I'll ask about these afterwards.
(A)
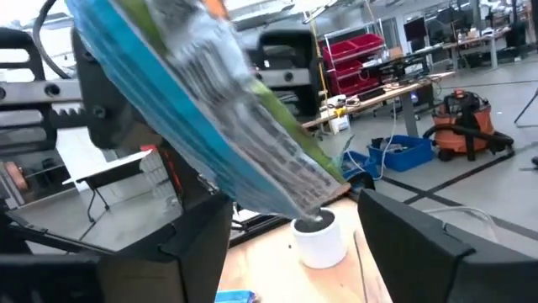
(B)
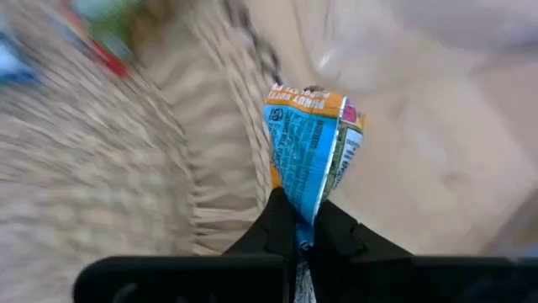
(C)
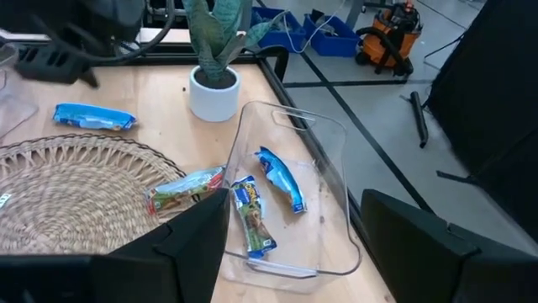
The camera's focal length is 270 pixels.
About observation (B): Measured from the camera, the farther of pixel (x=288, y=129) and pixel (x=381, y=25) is pixel (x=381, y=25).
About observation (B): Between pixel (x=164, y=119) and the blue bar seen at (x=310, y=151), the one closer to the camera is the blue bar seen at (x=310, y=151).
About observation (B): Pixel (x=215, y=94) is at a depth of 0.14 m.
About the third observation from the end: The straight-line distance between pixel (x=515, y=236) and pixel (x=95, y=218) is 4.65 m.
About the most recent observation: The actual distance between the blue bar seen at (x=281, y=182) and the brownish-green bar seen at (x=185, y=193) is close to 0.14 m.
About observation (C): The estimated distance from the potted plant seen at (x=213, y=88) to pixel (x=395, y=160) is 1.73 m.
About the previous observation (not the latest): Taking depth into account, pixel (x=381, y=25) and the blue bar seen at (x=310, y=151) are 0.11 m apart.
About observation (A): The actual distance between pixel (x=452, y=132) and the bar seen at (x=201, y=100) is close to 2.86 m.
